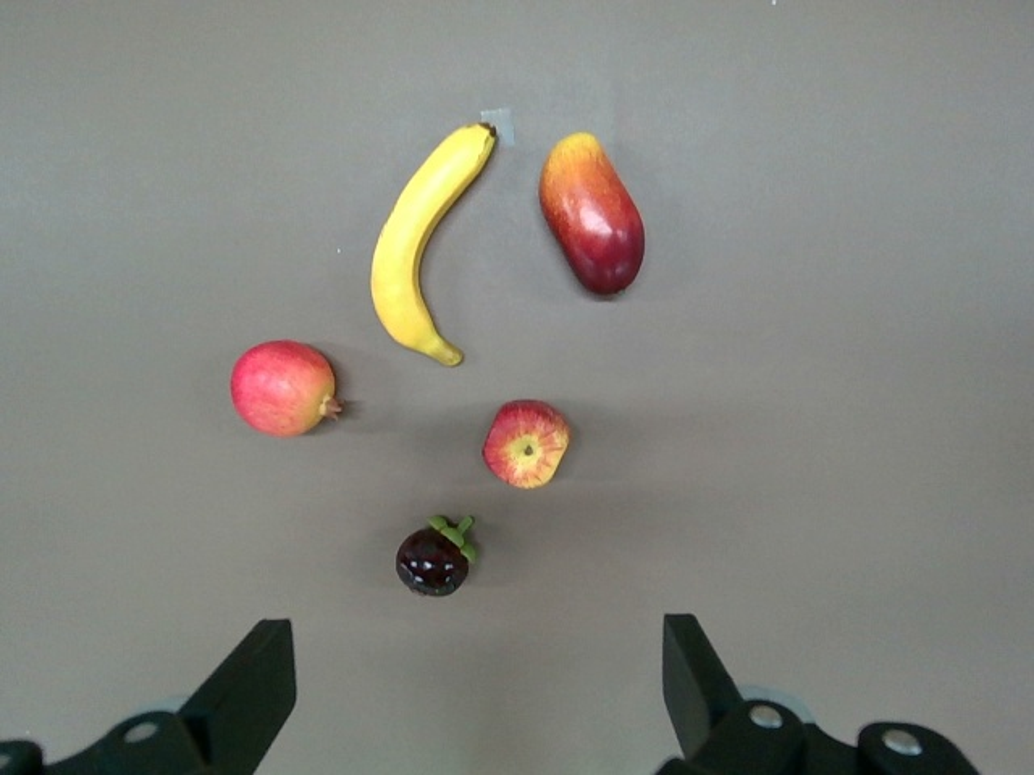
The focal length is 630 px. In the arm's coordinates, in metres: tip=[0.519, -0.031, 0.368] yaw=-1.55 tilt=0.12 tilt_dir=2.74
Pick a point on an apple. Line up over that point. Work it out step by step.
Apple: pixel (529, 435)
Spot straight below the gripper: (532, 379)
Offset right in the image ≈ -0.001 m
Offset up in the image ≈ -0.033 m
Image right, in the arm's axes = (cos(yaw), sin(yaw)) = (cos(-1.55), sin(-1.55)) = (0.021, -1.000)
Image up, in the arm's axes = (-sin(yaw), cos(yaw)) = (1.000, 0.021)
Move = offset right × image right + offset up × image up = -0.001 × (0.021, -1.000) + (-0.033) × (1.000, 0.021) = (-0.033, 0.000) m
New position = tip + move = (0.519, -0.031) + (-0.033, 0.000) = (0.486, -0.031) m
Length of the move = √((-0.033)² + 0.000²) = 0.033 m
Lined up to begin with (within 0.02 m)? 0.033 ≥ 0.02, so no
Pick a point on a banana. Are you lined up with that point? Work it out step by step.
Banana: pixel (458, 160)
Spot straight below the gripper: (532, 379)
Offset right in the image ≈ -0.051 m
Offset up in the image ≈ 0.173 m
Image right, in the arm's axes = (cos(yaw), sin(yaw)) = (cos(-1.55), sin(-1.55)) = (0.021, -1.000)
Image up, in the arm's axes = (-sin(yaw), cos(yaw)) = (1.000, 0.021)
Move = offset right × image right + offset up × image up = -0.051 × (0.021, -1.000) + 0.173 × (1.000, 0.021) = (0.172, 0.055) m
New position = tip + move = (0.519, -0.031) + (0.172, 0.055) = (0.691, 0.024) m
Length of the move = √(0.172² + 0.055²) = 0.181 m
Lined up (within 0.02 m)? 0.181 ≥ 0.02, so no
